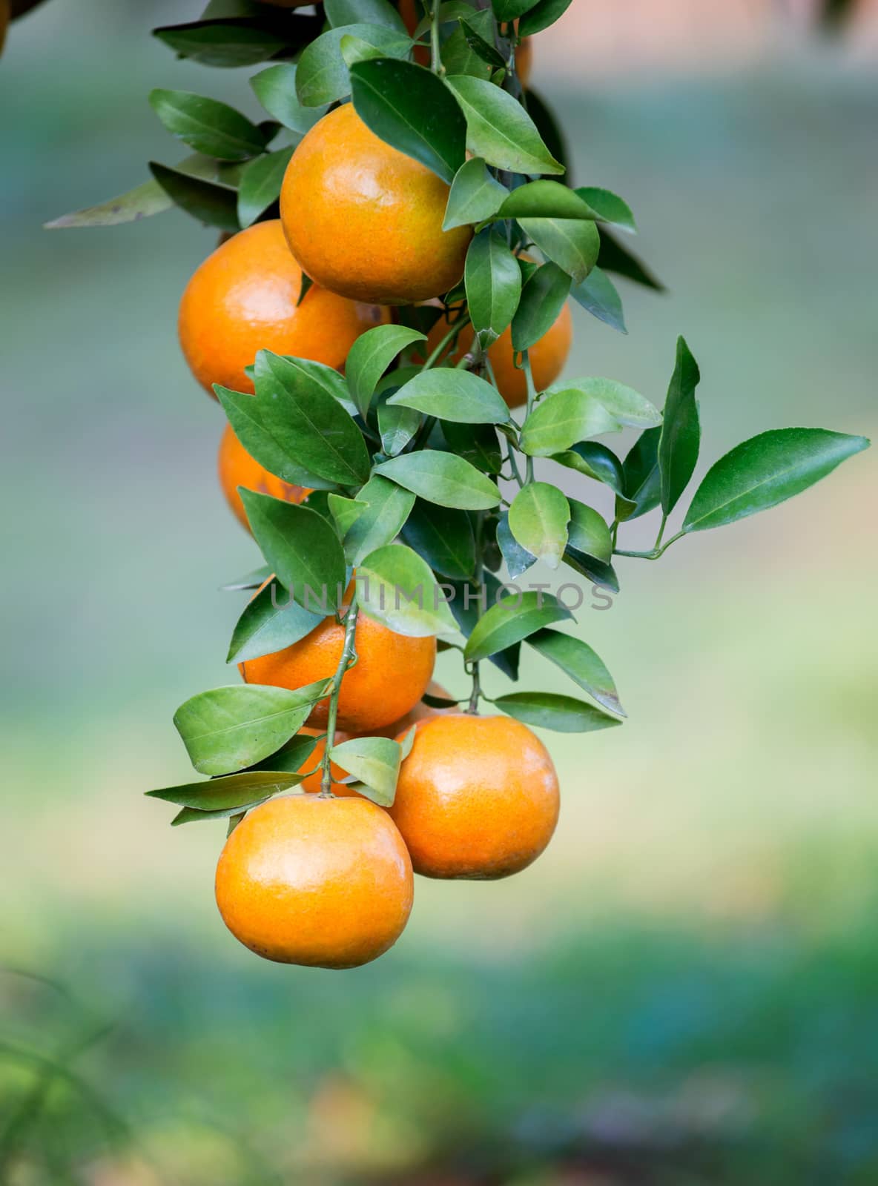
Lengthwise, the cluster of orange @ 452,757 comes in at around 26.9 cm.
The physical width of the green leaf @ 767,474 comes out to 2.1 cm.
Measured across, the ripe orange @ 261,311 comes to 7.3 cm.
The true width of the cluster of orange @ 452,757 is 11.2 cm.
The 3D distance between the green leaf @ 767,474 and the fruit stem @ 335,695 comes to 15.1 cm.
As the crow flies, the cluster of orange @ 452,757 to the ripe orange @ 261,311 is 17.0 cm.
